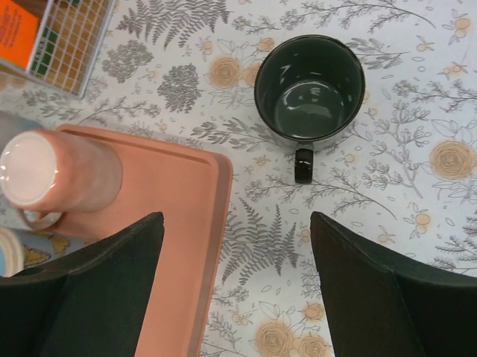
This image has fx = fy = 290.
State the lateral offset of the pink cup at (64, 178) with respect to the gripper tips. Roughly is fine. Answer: 165 mm to the left
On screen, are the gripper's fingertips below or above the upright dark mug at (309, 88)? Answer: below
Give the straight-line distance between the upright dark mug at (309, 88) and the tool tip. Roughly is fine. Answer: about 216 mm
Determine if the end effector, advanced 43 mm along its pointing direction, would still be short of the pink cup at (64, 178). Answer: yes
